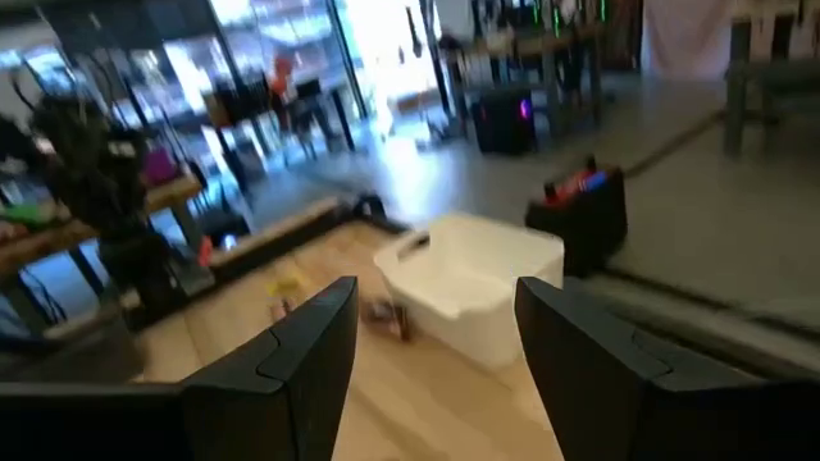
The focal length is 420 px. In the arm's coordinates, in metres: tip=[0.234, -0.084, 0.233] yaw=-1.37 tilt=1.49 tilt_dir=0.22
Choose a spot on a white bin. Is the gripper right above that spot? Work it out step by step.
White bin: pixel (474, 288)
Spot straight below the gripper: below the image
Gap right in the image ≈ 0.015 m
Gap up in the image ≈ 0.358 m
Image right, in the arm's axes = (cos(yaw), sin(yaw)) = (cos(-1.37), sin(-1.37)) = (0.199, -0.980)
Image up, in the arm's axes = (-sin(yaw), cos(yaw)) = (0.980, 0.199)
Move = gap right × image right + gap up × image up = 0.015 × (0.199, -0.980) + 0.358 × (0.980, 0.199) = (0.354, 0.057) m
Goal = tip + move = (0.234, -0.084) + (0.354, 0.057) = (0.588, -0.027) m
Distance to move = √(0.354² + 0.057²) = 0.359 m
Lined up (within 0.02 m)? 0.359 ≥ 0.02, so no
